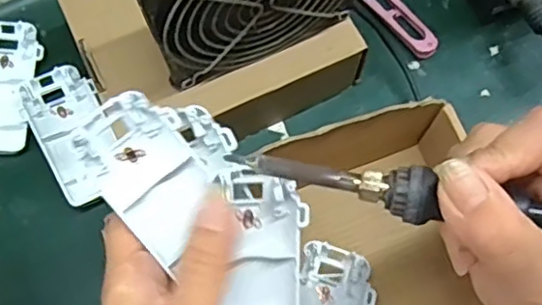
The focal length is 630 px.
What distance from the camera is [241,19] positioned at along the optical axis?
335mm

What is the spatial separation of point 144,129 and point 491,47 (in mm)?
274

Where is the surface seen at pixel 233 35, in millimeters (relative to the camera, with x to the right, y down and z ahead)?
(-21, -66, 346)

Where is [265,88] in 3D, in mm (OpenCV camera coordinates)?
(-4, -41, 397)

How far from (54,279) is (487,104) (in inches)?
12.24

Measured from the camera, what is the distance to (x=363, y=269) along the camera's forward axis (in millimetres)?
371

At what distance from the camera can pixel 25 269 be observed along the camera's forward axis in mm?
398

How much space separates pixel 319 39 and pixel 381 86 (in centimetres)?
7.2

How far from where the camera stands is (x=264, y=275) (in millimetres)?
304

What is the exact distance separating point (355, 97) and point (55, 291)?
0.232 m

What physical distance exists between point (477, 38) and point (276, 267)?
0.251m

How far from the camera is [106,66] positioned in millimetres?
387

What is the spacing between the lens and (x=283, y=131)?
427 mm

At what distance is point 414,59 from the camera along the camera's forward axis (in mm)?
442

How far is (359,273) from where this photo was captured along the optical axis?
371 mm

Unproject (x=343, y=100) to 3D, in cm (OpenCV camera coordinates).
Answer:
(5.0, -3.6, 43.4)

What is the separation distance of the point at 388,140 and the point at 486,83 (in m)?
0.121

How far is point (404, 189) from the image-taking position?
0.242 meters
